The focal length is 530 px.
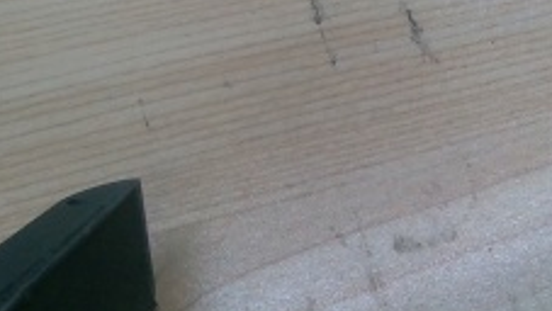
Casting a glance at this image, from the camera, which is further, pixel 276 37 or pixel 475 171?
pixel 276 37

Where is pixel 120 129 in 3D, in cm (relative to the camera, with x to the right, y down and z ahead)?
(-3.3, -0.5, 11.8)

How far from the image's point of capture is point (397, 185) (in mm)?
104

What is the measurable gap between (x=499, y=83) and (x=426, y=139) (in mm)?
22

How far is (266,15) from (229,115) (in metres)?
0.028

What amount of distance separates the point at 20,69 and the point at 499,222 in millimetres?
111

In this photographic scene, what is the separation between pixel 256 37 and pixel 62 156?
5.0cm

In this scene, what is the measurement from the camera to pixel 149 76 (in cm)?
12.4

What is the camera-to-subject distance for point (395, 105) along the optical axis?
0.112 meters

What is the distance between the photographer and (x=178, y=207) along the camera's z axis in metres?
0.108

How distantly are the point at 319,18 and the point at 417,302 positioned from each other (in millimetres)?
70

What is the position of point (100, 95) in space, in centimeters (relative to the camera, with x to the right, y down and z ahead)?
(-3.8, -1.3, 12.3)

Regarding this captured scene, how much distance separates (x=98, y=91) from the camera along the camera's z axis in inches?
4.88

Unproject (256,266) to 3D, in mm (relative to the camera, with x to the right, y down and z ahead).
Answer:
(-3, 21, 100)

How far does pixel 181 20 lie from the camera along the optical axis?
130 millimetres

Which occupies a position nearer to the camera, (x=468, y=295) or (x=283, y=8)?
(x=468, y=295)

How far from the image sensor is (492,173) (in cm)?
10.2

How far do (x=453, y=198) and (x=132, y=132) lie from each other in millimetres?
69

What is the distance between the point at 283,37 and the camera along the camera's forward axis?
0.125 m

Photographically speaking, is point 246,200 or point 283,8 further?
point 283,8

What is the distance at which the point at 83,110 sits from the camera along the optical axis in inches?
4.81
